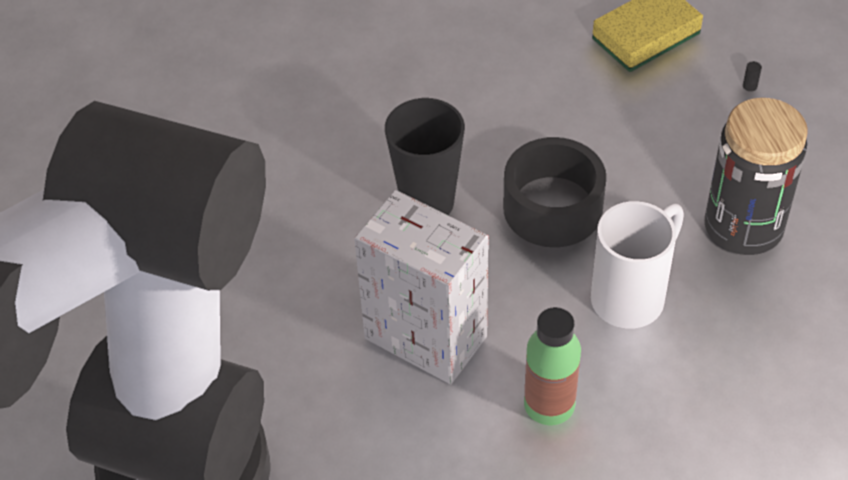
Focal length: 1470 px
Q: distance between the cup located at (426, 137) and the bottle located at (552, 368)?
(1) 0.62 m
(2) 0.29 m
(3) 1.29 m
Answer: (2) 0.29 m
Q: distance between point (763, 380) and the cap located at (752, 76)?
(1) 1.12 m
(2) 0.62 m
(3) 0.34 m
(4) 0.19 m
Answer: (3) 0.34 m
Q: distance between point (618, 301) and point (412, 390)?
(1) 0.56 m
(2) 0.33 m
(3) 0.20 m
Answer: (3) 0.20 m
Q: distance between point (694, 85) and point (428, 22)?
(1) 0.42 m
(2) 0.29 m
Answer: (2) 0.29 m
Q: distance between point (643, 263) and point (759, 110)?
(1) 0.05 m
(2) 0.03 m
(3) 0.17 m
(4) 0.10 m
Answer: (3) 0.17 m
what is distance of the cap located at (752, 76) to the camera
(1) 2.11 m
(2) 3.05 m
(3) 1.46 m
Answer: (3) 1.46 m
